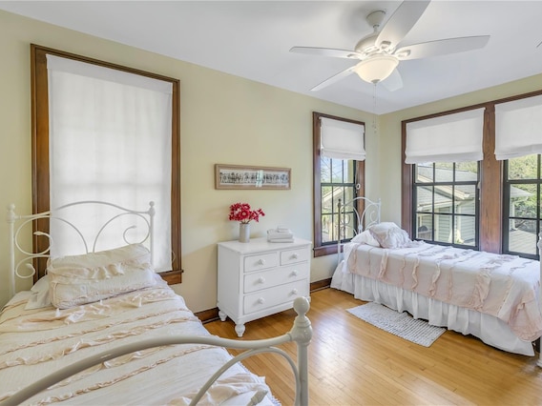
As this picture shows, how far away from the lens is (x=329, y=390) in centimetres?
178

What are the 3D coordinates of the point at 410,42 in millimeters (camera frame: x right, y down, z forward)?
(1132, -1304, 2189)

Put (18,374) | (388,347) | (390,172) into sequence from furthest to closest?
(390,172), (388,347), (18,374)

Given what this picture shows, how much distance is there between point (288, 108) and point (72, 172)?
7.64ft

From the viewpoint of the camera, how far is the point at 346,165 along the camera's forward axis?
3973 millimetres

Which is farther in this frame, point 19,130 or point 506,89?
point 506,89

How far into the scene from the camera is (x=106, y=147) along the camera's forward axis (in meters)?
2.14

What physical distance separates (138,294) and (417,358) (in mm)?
2120

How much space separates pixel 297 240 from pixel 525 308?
190cm

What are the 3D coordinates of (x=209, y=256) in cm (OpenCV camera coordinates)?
(-63, 55, 272)

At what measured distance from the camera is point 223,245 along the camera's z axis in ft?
8.71

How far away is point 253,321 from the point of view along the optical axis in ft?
8.87

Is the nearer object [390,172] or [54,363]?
[54,363]

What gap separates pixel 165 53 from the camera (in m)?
2.41

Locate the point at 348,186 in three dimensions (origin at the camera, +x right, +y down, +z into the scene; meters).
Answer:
(1.15, -0.25, 3.99)

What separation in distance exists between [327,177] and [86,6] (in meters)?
3.00

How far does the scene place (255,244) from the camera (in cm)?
269

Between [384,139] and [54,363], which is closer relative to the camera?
[54,363]

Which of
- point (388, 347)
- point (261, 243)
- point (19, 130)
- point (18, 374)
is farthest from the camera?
point (261, 243)

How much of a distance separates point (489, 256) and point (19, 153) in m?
4.26

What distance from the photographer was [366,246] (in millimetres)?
3333

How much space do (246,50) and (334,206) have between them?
233cm

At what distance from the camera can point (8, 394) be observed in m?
0.85
